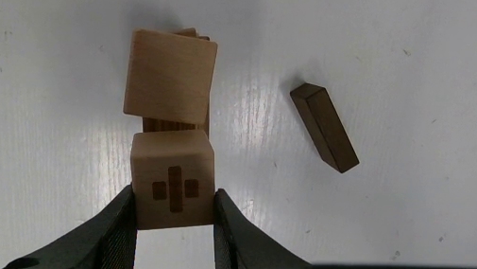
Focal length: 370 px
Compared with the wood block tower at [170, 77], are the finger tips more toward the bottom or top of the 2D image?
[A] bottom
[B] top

[A] bottom

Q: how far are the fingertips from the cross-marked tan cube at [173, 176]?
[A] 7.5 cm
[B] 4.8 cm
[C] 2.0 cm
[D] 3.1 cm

[C] 2.0 cm

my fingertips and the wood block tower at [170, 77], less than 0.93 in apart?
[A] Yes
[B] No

[B] No

